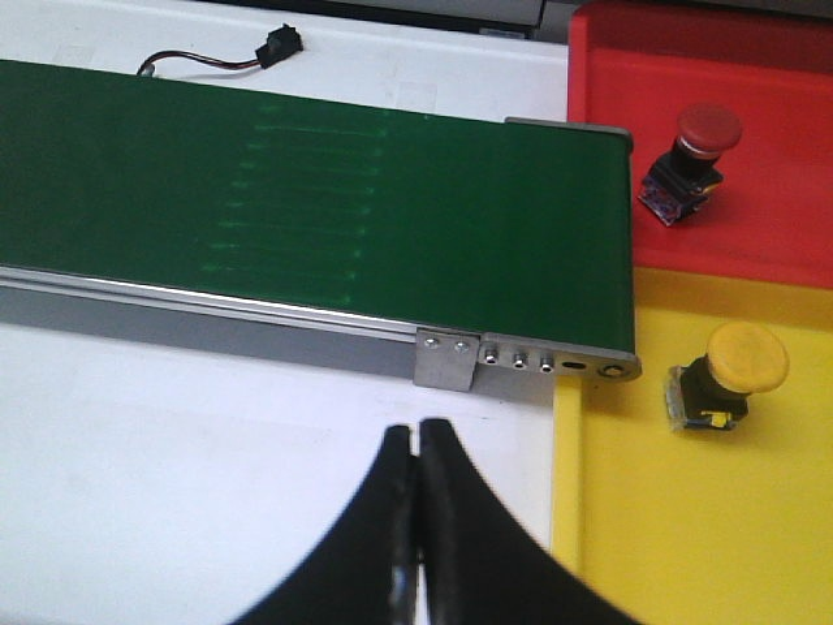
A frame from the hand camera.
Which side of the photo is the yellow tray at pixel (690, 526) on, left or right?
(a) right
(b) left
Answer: a
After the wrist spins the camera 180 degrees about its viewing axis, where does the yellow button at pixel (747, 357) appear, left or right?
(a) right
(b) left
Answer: b
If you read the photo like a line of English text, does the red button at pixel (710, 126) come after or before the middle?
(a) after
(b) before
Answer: a
